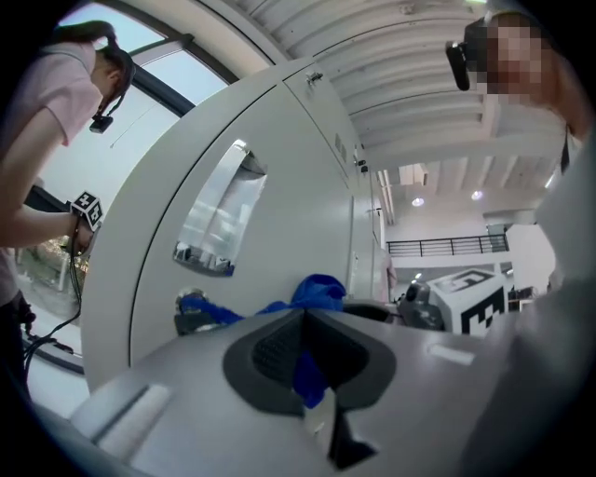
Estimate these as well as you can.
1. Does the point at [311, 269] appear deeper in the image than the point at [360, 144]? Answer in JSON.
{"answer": false}
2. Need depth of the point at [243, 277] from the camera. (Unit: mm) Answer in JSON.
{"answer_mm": 103}
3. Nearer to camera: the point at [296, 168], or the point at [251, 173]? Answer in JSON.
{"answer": "point at [251, 173]"}
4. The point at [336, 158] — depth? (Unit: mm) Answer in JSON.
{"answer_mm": 286}
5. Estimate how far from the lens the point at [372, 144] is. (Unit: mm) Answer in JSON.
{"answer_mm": 1475}
